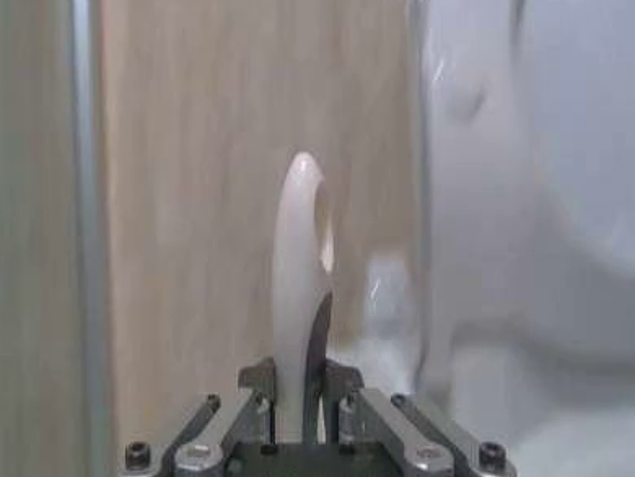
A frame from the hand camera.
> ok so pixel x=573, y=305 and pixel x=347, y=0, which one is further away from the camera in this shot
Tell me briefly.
It would be pixel x=347, y=0.
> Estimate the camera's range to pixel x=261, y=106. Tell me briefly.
77.4 cm from the camera.
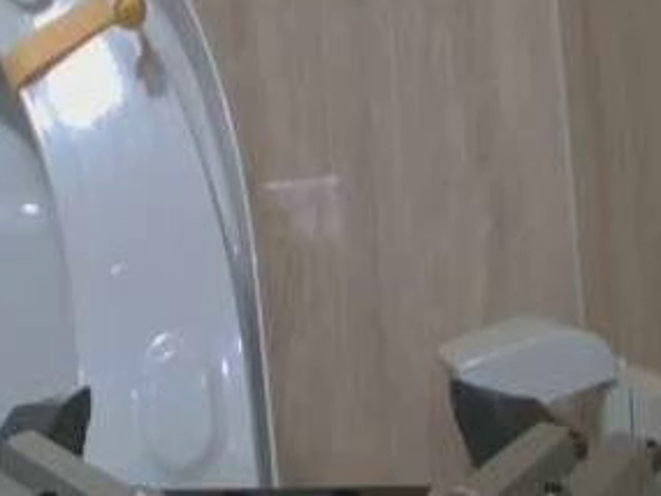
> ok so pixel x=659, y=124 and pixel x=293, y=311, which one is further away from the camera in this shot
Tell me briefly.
It would be pixel x=293, y=311.
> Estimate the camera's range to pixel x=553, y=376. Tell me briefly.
57.4 cm from the camera.
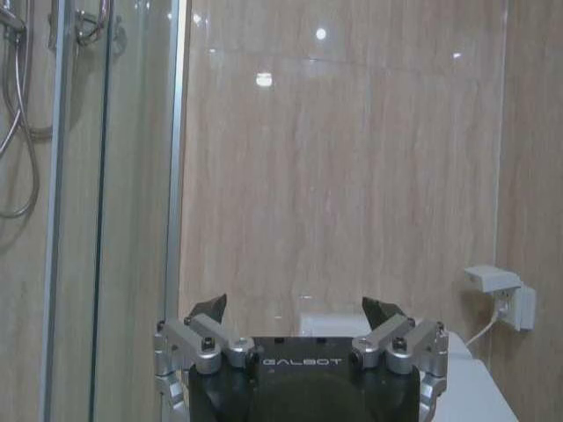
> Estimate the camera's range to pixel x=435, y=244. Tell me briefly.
94.8 cm from the camera.
